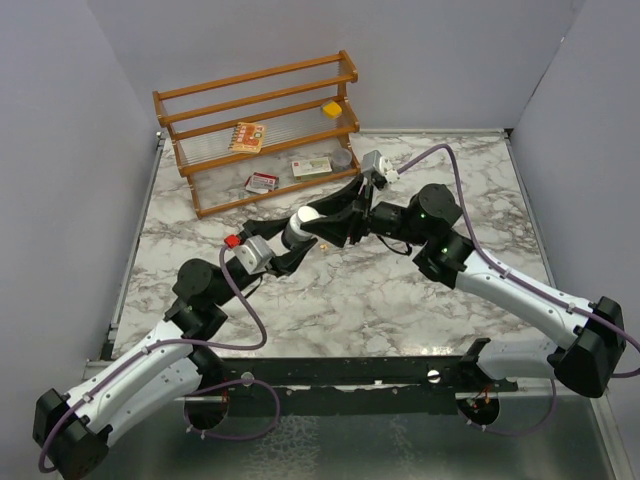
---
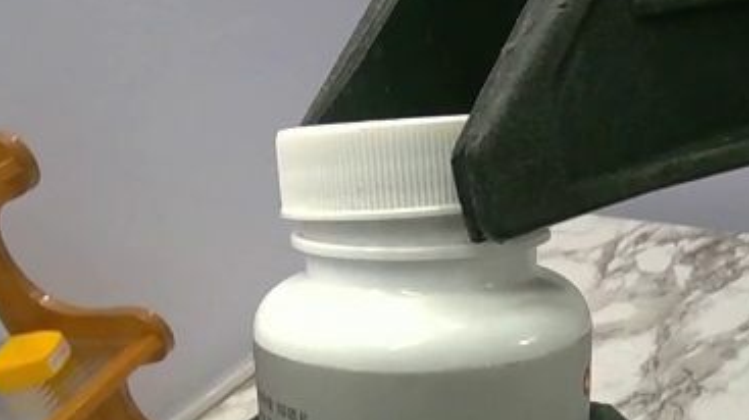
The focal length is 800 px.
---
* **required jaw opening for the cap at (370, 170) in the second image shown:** 0.5in
